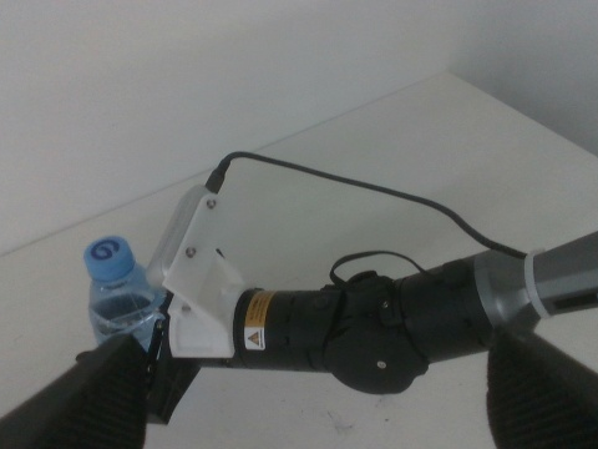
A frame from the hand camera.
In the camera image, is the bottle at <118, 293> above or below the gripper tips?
Above
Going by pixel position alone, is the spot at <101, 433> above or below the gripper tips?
Below
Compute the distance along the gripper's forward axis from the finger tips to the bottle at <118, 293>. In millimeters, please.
241
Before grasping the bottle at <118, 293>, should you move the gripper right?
Nope
